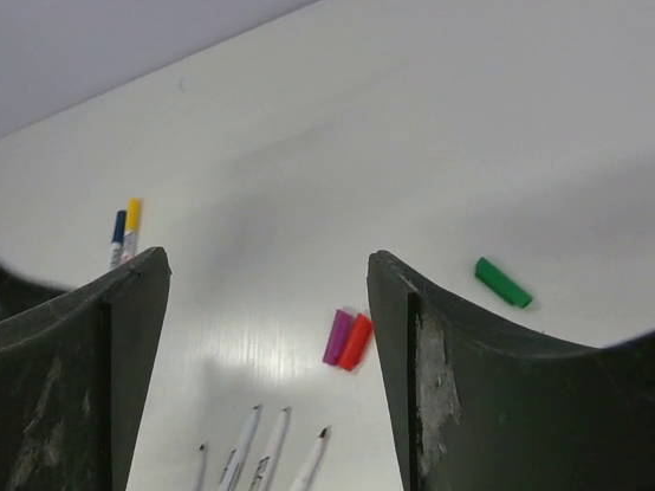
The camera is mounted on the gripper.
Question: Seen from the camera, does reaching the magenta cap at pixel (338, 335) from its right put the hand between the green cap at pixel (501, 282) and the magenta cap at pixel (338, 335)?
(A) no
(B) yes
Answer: B

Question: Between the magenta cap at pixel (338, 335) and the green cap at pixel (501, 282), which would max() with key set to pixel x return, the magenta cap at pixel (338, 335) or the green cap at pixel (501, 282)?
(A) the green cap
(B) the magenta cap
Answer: A

